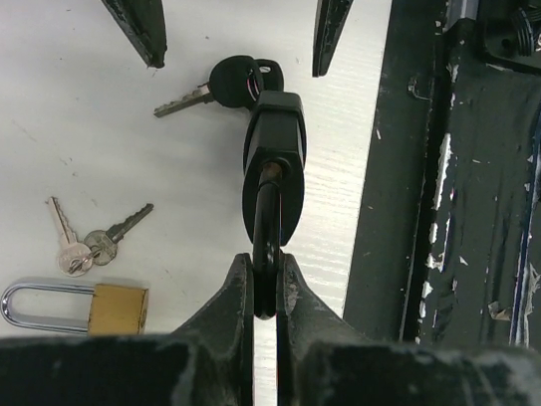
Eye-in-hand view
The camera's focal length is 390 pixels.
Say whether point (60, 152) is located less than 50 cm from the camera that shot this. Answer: yep
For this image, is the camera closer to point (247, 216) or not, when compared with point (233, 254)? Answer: yep
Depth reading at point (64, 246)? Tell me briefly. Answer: Close to 20.6 cm.
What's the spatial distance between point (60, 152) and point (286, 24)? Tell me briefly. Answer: approx 14.9 cm
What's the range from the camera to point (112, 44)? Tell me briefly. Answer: Approximately 22.1 cm.
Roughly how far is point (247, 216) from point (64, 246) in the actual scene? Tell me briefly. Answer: About 11.1 cm apart.
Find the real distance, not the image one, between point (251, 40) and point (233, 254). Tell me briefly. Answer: They're about 12.6 cm apart.
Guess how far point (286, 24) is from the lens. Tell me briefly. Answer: 23.4 cm or so.
